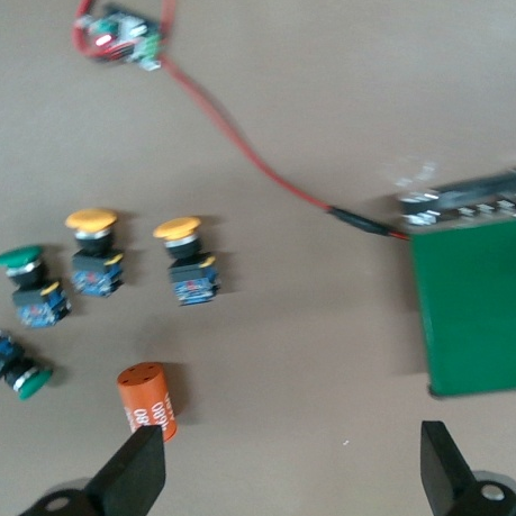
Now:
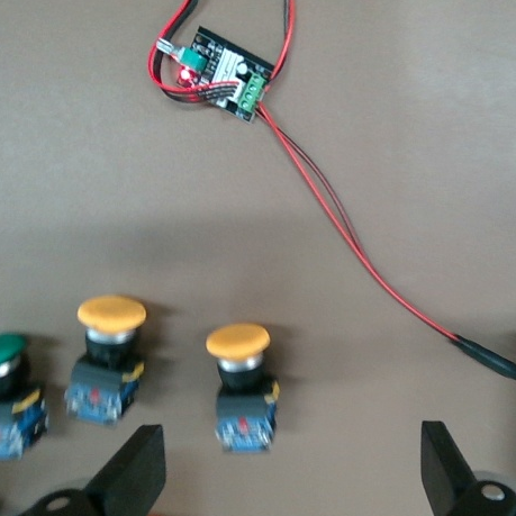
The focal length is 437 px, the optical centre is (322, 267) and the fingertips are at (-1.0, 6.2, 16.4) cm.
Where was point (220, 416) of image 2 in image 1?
[175, 281]
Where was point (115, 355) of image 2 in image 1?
[97, 247]
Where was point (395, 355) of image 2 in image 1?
[290, 227]
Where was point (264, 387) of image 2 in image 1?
[201, 257]
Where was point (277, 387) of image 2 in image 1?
[212, 258]
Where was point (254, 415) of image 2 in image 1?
[198, 278]
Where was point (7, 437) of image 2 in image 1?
[42, 312]
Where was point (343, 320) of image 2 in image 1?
[249, 206]
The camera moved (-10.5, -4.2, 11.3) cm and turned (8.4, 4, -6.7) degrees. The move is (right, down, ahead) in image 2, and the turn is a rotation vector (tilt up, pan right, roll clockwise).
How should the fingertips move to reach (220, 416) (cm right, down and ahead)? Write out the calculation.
Same point in image 1: (175, 281)
Lens distortion: small
With the camera's turn undone = (175, 281) rotated by (-8.4, -4, 6.7) degrees = (134, 327)
Shift in y = 327 − 416 = -89 px
Pixels from centre = 327 − 267 = 60 px
Depth = (focal length × move down − pixels from centre × move ahead) / shift = (437 × (-4.2) − 60 × 11.3) / (-89) = (-1835.4 − 678) / (-89) = -2513.4 / (-89) = 28.2 cm
Right of the camera = (x − centre x) × depth / focal length = (220 − 322) × 28.2 / 437 = -6.6 cm
Down from the camera = (y − centre y) × depth / focal length = (416 − 267) × 28.2 / 437 = 9.6 cm
Offset = (right, down, depth) − fingertips = (-6.6, 9.6, 28.2) − (-1.0, 6.2, 16.4) = (-5.6, 3.4, 11.8) cm
Would closing now pinch that exact spot? no
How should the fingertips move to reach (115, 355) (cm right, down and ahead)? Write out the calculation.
Same point in image 1: (97, 247)
Lens distortion: small
With the camera's turn undone = (97, 247) rotated by (-8.4, -4, 6.7) degrees = (57, 283)
Shift in y = 283 − 355 = -72 px
Pixels from centre = 283 − 267 = 16 px
Depth = (focal length × move down − pixels from centre × move ahead) / shift = (437 × (-4.2) − 16 × 11.3) / (-72) = (-1835.4 − 180.8) / (-72) = -2016.2 / (-72) = 28.0 cm
Right of the camera ≈ -13.5 cm
Down from the camera ≈ 5.7 cm
Offset = (right, down, depth) − fingertips = (-13.5, 5.7, 28.0) − (-1.0, 6.2, 16.4) = (-12.5, -0.5, 11.6) cm
Would closing now pinch that exact spot? no
